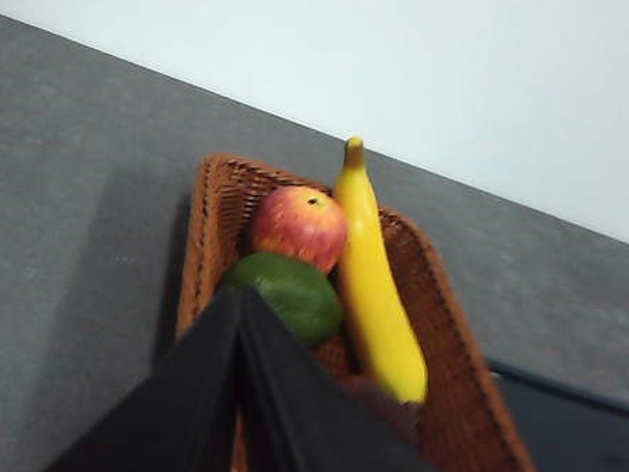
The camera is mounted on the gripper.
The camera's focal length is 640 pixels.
Input: To move the brown wicker basket @ column 471, row 438 away from the middle of the image, do I slide it right or left?
Output: Right.
Input: For someone behind the camera facing the same way, is the brown wicker basket @ column 471, row 438 on their right-hand side?
Output: Yes.
